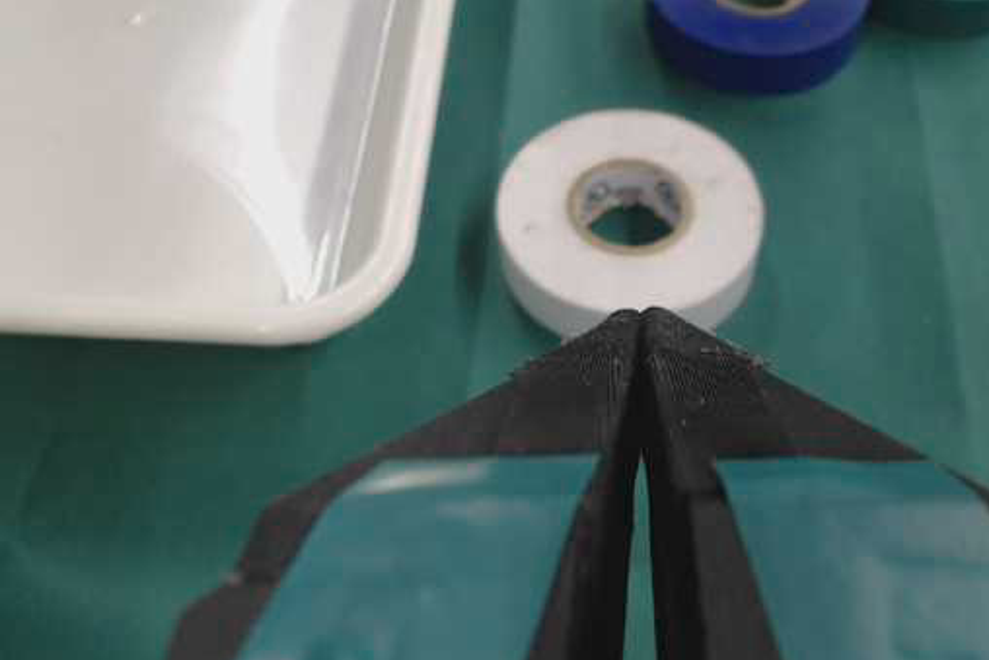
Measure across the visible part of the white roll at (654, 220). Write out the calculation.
Real span ~ 7.5 cm
Edge pixels: (497, 227), (764, 216)
Span in the image = sqrt((764 - 497)**2 + (227 - 216)**2) = 267 px
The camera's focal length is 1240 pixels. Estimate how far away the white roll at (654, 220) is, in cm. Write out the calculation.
Distance from the camera = focal length * real span / span in the image = 1240 * 7.5 / 267 = 34.8 cm
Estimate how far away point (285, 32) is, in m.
0.412
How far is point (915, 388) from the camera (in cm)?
34.3
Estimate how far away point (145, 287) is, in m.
0.348
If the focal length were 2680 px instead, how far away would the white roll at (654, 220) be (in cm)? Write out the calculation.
Distance from the camera = focal length * real span / span in the image = 2680 * 7.5 / 267 = 75.3 cm
